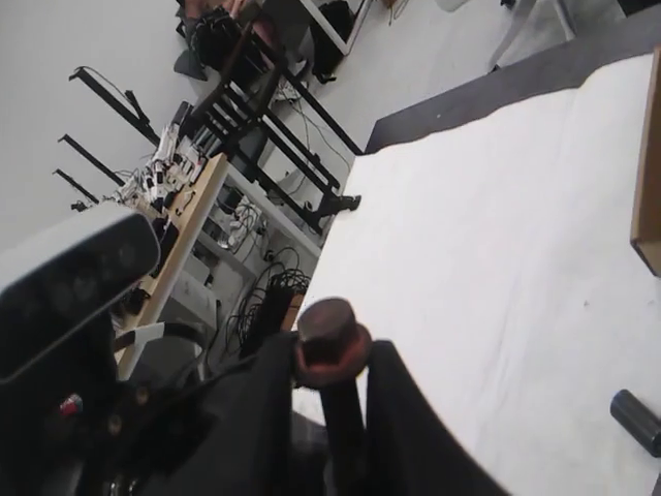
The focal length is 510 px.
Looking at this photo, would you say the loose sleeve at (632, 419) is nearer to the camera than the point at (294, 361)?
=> No
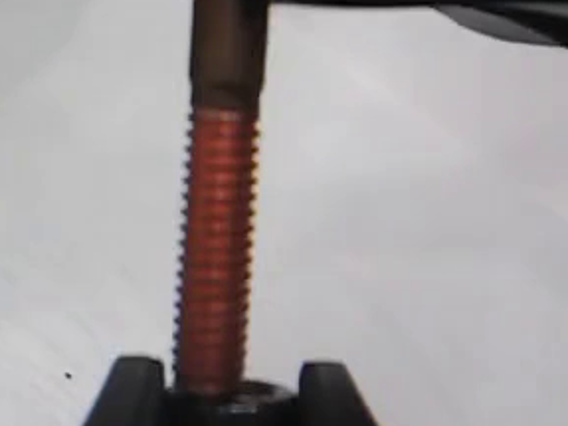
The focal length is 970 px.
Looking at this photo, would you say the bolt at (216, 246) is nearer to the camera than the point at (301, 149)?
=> Yes
